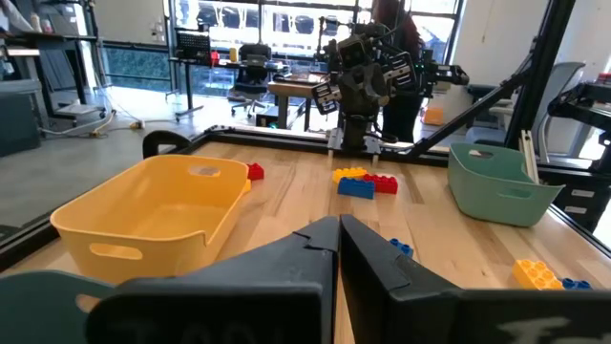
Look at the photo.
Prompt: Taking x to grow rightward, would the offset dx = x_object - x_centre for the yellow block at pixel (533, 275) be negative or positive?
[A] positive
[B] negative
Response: A

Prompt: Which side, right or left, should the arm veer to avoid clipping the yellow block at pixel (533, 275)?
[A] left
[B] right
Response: A

